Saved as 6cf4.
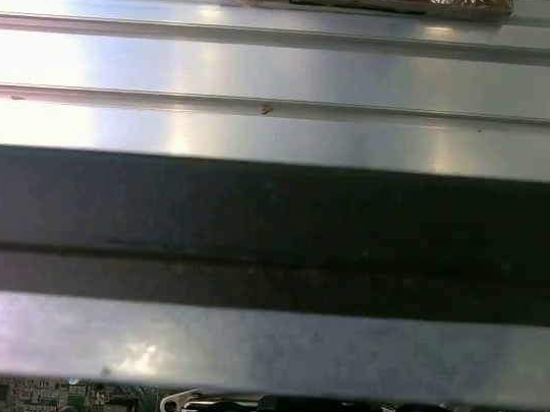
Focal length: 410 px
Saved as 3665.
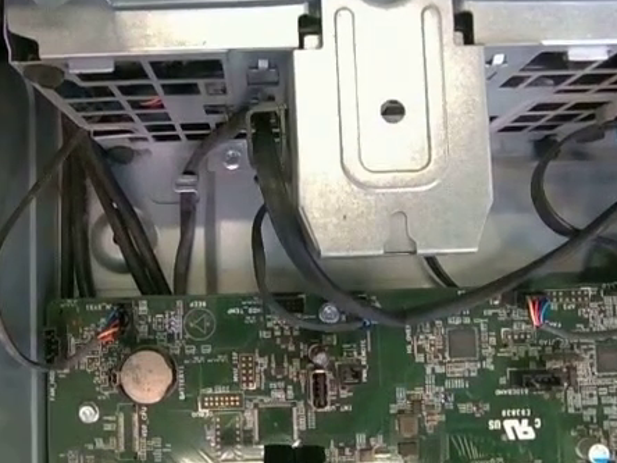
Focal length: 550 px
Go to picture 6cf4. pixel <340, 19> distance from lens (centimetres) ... 22
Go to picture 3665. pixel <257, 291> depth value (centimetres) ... 23
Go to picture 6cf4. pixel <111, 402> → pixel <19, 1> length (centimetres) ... 22
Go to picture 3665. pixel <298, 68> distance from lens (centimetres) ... 14
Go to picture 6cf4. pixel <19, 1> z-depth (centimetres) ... 23
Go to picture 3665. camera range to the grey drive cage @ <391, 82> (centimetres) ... 14
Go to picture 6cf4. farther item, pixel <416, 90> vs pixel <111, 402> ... pixel <416, 90>
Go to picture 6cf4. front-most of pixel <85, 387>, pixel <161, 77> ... pixel <85, 387>
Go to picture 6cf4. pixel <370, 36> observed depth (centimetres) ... 22
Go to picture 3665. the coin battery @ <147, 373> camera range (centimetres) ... 20
